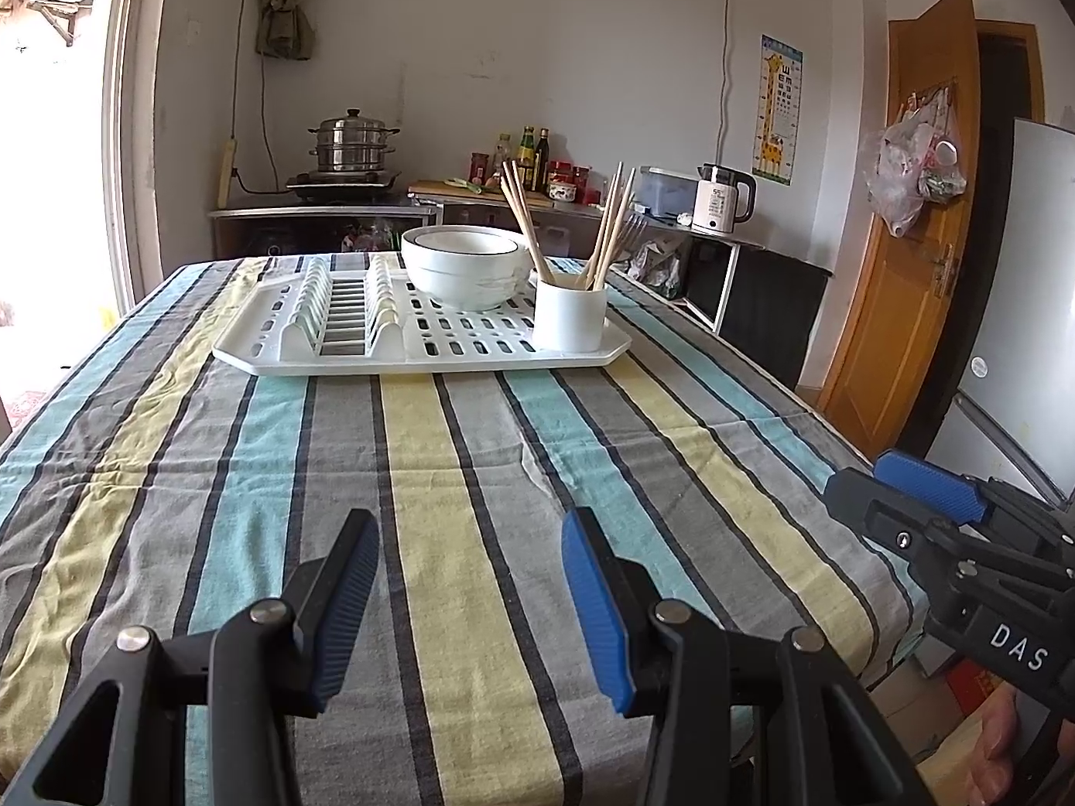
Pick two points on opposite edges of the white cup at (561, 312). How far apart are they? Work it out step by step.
Physical size ≈ 6.5 cm
Edges: (535, 311), (604, 316)
Size in the image = √((604 − 535)² + (316 − 311)²) = 69 px
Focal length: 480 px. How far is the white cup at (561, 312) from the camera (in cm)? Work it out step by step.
Distance from the camera = focal length × physical size / size in the image = 480 × 6.5 / 69 = 45.2 cm
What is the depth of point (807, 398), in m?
1.89
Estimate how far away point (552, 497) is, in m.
0.27
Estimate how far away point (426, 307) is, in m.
0.52
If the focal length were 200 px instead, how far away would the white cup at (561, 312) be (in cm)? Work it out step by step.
Distance from the camera = focal length × physical size / size in the image = 200 × 6.5 / 69 = 18.8 cm
